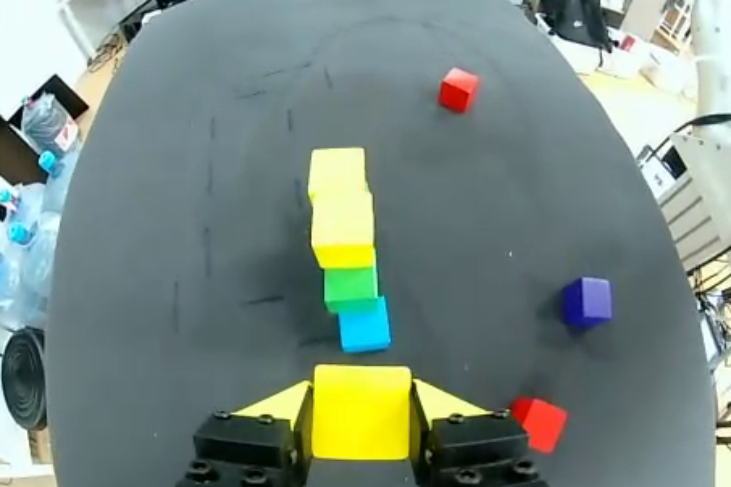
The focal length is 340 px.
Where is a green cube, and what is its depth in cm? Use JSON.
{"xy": [352, 289], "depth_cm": 18.7}
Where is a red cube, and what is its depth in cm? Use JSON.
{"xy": [460, 87], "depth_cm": 28.9}
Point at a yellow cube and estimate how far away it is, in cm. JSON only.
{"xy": [378, 418], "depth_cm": 10.5}
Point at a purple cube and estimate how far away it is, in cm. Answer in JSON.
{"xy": [589, 297], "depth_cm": 20.8}
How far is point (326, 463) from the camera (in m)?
0.203
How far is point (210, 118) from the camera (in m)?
0.327
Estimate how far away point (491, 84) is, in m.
0.332
